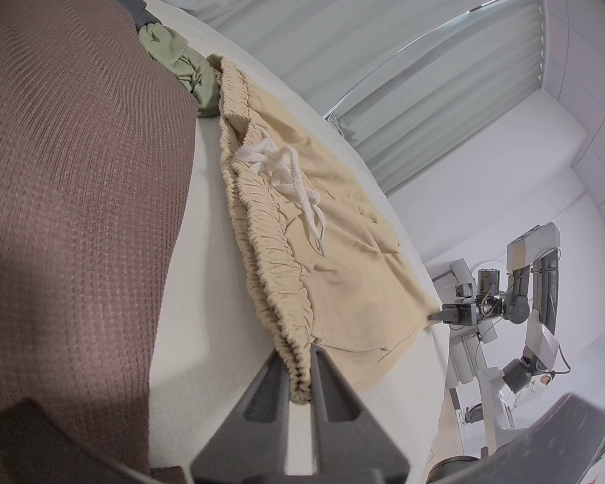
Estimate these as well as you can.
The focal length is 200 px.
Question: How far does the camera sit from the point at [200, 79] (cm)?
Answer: Roughly 14.1 cm.

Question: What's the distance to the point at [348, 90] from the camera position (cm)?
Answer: Its depth is about 108.0 cm.

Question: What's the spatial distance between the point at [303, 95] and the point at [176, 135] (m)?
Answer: Looks like 1.292 m.

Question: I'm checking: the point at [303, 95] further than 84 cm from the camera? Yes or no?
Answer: yes

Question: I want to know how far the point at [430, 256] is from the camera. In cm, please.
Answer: About 208.0 cm from the camera.

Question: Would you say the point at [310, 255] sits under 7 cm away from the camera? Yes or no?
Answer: no

